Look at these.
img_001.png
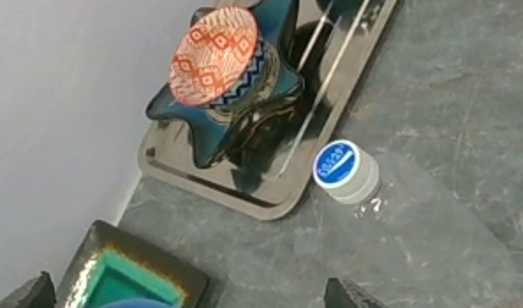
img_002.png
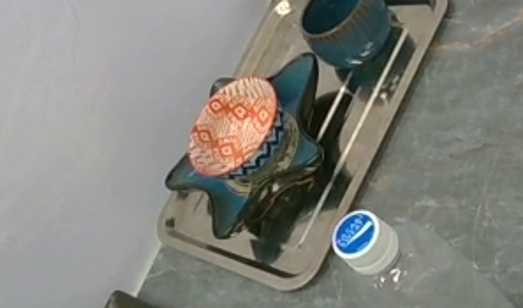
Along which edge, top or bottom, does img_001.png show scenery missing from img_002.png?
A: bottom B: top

A

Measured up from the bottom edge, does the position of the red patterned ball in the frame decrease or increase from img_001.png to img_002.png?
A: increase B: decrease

B

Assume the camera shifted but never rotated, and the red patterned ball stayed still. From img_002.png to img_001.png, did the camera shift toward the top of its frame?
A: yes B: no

B

